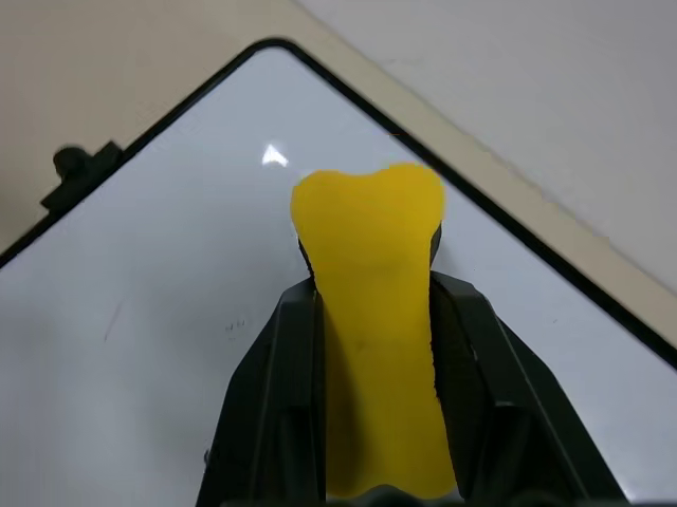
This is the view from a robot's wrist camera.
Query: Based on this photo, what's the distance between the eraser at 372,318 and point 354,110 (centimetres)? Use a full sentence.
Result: The estimated distance from point 354,110 to the eraser at 372,318 is 7.4cm.
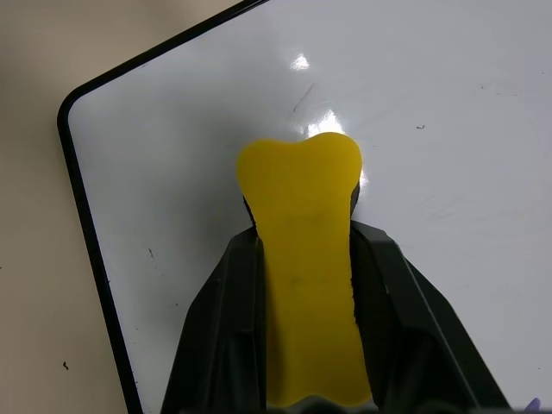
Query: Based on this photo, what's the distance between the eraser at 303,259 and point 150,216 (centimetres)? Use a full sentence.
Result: The estimated distance from point 150,216 to the eraser at 303,259 is 5.7cm.
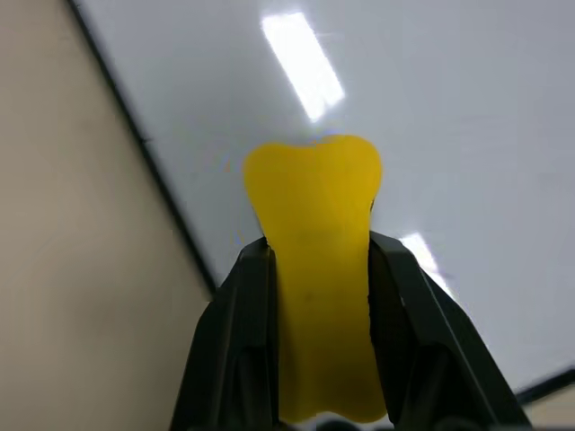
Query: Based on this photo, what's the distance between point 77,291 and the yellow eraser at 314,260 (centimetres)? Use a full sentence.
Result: The estimated distance from the yellow eraser at 314,260 to point 77,291 is 6.7cm.
